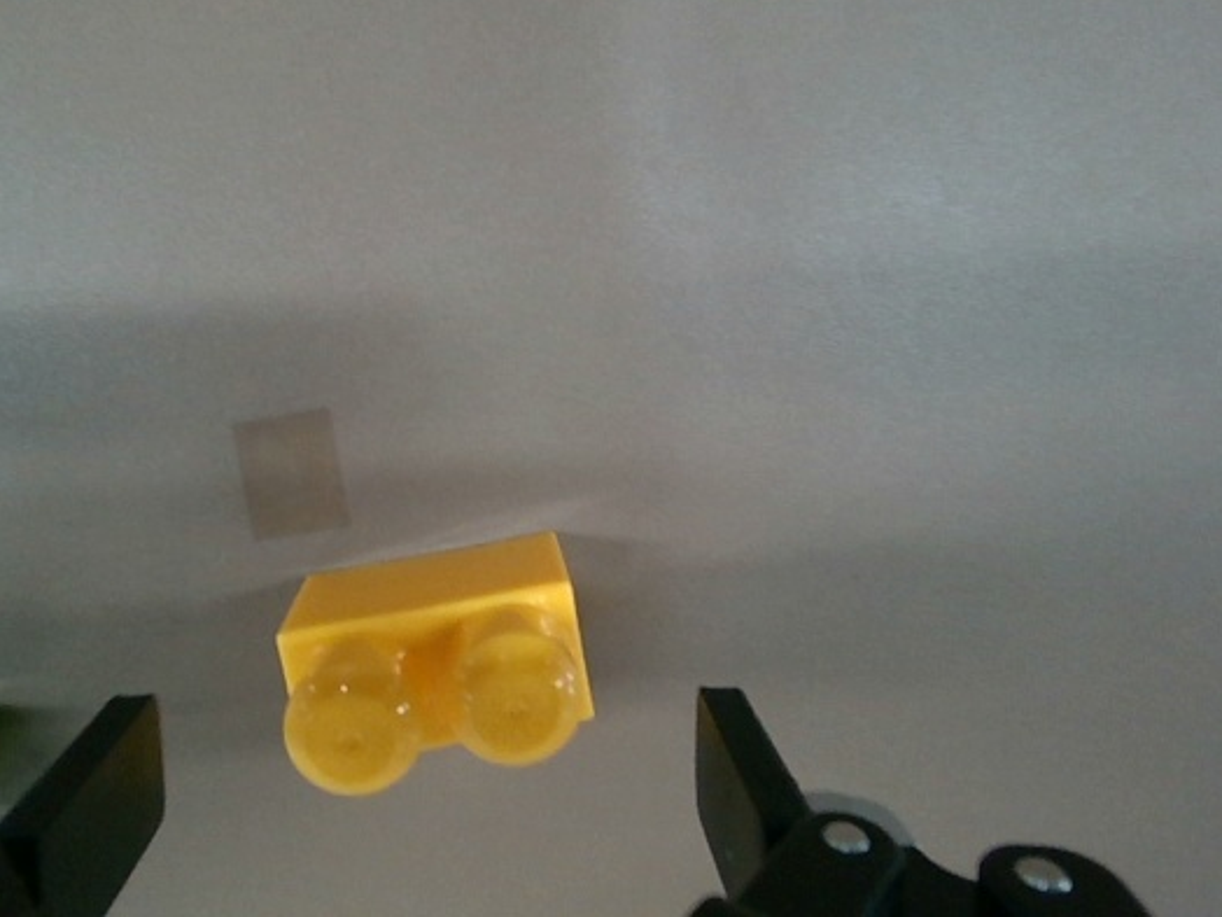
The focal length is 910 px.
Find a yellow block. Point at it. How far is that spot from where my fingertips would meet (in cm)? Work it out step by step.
Where the fingertips would meet: pixel (433, 709), depth ≈ 16.4 cm
Yellow block: pixel (418, 654), depth ≈ 19.3 cm
Forward = object depth - fingertip depth = 19.3 - 16.4 = 2.9 cm
Right of the fingertips ≈ -0.5 cm
Down from the fingertips ≈ -0.1 cm
Total distance = √(forward² + right² + down²) = √(2.9² + (-0.5)² + (-0.1)²) = 2.9 cm
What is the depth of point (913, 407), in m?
0.225
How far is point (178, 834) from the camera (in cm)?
22.7
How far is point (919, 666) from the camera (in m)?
0.231
